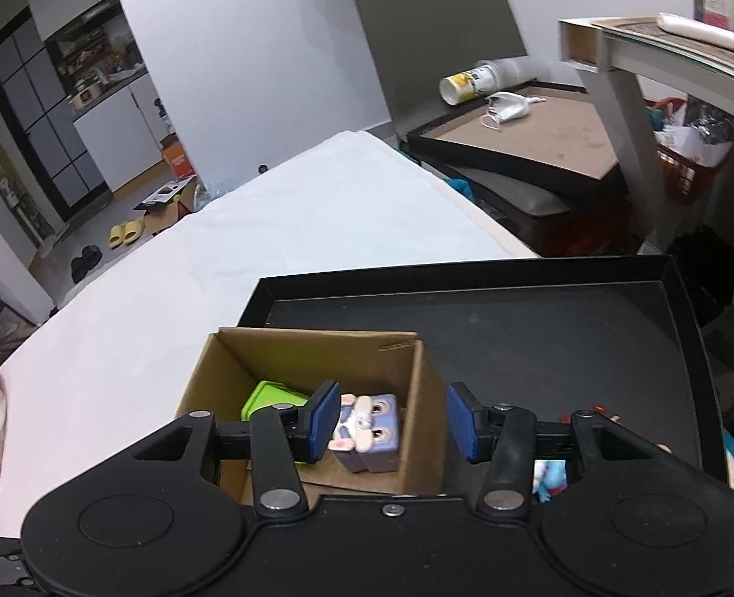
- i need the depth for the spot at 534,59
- 69.1 cm
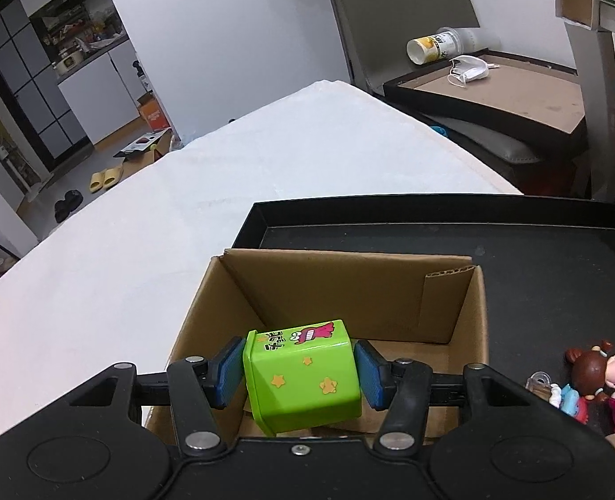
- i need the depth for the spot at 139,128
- 211.3 cm
